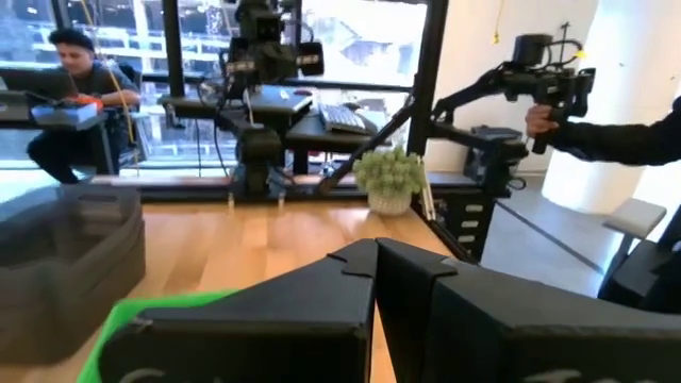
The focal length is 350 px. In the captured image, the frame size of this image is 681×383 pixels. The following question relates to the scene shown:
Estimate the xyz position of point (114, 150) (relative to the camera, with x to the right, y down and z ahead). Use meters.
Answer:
(-1.264, -0.246, 1.886)

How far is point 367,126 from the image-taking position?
1.18m

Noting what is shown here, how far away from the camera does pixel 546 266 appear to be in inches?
78.86

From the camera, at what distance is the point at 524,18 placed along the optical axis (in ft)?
9.02

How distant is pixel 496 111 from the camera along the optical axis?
9.838ft

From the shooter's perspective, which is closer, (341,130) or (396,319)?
(396,319)

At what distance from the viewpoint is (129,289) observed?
0.46 meters

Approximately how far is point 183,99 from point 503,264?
184.2cm

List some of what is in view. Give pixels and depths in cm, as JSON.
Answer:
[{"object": "seated person", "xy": [72, 90], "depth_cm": 176.0}]

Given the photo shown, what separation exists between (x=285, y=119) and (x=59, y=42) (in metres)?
1.56

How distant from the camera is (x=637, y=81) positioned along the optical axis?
2.32 m

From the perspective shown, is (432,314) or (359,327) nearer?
(359,327)

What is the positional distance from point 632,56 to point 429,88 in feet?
8.14

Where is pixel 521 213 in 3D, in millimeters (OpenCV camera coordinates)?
(1419, 145, 2719)

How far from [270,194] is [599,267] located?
2154 millimetres

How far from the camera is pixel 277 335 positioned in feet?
0.14

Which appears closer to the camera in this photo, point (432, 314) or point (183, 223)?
point (432, 314)

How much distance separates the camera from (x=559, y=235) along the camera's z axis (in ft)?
7.82
